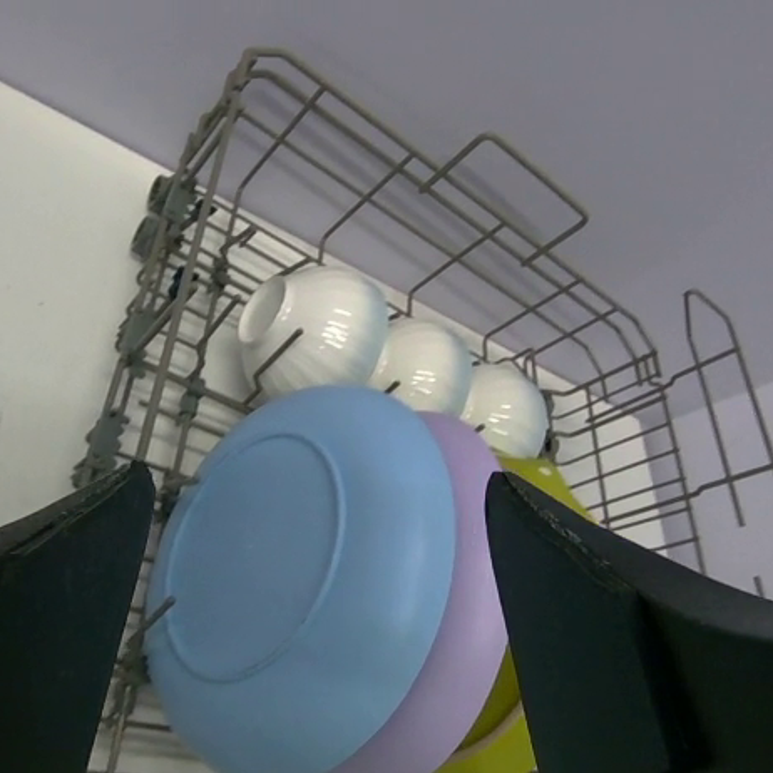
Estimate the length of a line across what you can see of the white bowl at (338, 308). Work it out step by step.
Actual size: about 10.0 cm
Edge pixels: (240, 340), (387, 318)
Apparent size = sqrt((387 - 240)^2 + (340 - 318)^2) = 149 px
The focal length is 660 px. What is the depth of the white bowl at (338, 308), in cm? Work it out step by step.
Distance = focal length * actual size / apparent size = 660 * 10.0 / 149 = 44.3 cm
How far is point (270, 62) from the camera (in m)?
0.46
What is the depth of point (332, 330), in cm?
41.9
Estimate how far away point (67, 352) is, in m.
0.43
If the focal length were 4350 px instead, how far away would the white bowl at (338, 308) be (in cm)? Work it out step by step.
Distance = focal length * actual size / apparent size = 4350 * 10.0 / 149 = 291.9 cm
